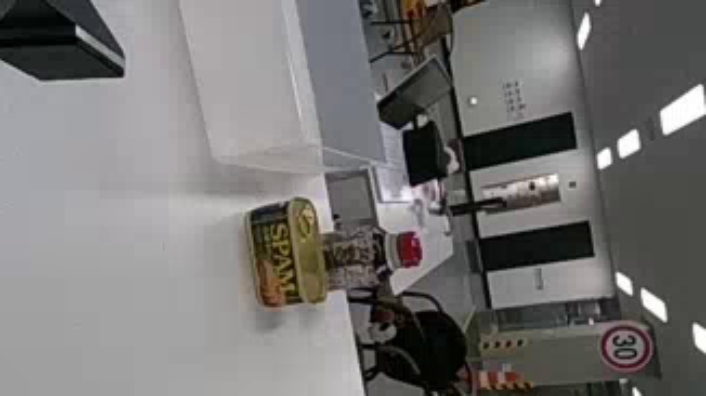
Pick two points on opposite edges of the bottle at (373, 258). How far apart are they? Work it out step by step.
Physical size ≈ 6.8 cm
Opposite edges: (370, 225), (376, 287)
Size in the image = √((376 - 370)² + (287 - 225)²) = 62 px
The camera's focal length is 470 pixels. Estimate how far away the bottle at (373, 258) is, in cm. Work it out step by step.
Distance = focal length · physical size / size in the image = 470 · 6.8 / 62 = 51.5 cm
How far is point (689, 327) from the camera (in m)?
5.326
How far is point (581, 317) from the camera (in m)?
7.680
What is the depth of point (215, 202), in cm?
40.8
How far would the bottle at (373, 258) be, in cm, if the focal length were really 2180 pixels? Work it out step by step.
Distance = focal length · physical size / size in the image = 2180 · 6.8 / 62 = 239.1 cm
